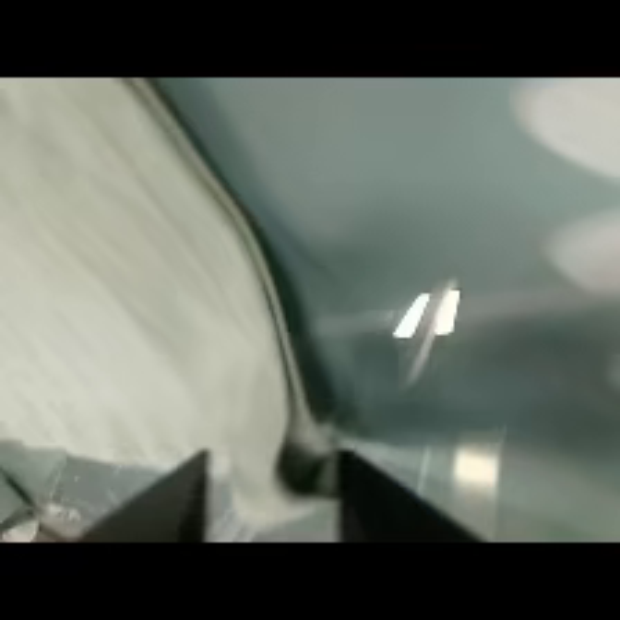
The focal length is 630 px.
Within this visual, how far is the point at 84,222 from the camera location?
0.618 ft

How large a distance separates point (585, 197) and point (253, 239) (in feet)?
0.300

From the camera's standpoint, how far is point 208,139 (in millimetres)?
170

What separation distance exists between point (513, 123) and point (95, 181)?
0.112 m

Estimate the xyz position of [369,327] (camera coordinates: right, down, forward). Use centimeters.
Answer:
(2.7, -0.5, 17.3)

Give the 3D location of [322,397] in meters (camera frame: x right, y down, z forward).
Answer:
(0.017, 0.017, 0.198)

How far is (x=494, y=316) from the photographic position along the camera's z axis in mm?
154

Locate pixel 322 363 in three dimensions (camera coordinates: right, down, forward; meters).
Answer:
(0.016, 0.006, 0.190)

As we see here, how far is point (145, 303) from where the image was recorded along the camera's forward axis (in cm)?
19.7

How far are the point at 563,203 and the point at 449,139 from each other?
26 mm

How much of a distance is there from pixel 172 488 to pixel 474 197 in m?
0.099

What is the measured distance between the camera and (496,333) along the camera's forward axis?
0.157 meters

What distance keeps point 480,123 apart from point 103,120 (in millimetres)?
96

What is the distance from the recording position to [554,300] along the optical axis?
143 millimetres

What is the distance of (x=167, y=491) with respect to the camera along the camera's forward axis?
0.158 meters

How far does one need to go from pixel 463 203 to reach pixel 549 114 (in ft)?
0.086

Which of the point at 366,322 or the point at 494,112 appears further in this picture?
the point at 366,322

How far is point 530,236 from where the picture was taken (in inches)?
5.36

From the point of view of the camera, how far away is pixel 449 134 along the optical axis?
0.430 feet
